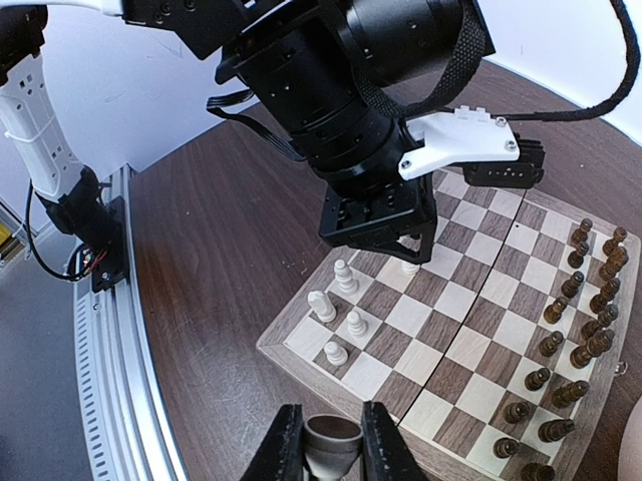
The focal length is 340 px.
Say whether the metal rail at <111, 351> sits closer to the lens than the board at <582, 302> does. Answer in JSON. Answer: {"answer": false}
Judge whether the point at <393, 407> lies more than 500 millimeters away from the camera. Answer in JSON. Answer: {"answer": false}
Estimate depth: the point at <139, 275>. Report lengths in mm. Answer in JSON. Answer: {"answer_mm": 416}
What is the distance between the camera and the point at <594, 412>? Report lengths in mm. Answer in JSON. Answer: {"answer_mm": 181}
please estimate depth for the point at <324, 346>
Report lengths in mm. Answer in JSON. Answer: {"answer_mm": 277}
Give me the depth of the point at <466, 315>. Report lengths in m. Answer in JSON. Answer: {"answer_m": 0.261}
